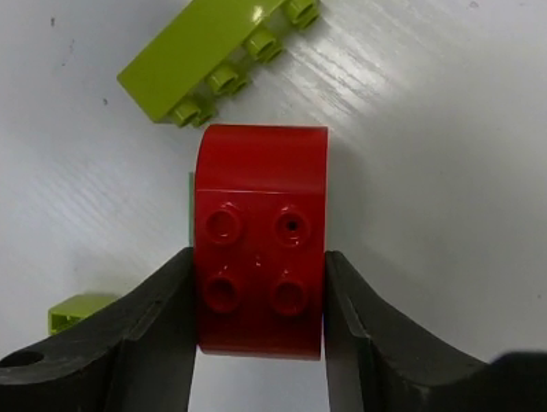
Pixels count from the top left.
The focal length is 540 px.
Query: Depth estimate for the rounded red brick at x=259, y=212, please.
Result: 12.7 centimeters
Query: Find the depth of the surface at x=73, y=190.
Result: 20.5 centimeters
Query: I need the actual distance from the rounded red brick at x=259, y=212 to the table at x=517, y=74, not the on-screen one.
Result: 10.3 centimeters
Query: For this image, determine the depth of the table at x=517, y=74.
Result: 17.1 centimeters
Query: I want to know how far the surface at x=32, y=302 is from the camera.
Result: 21.5 centimeters
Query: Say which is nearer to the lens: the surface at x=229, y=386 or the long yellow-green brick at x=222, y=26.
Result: the long yellow-green brick at x=222, y=26
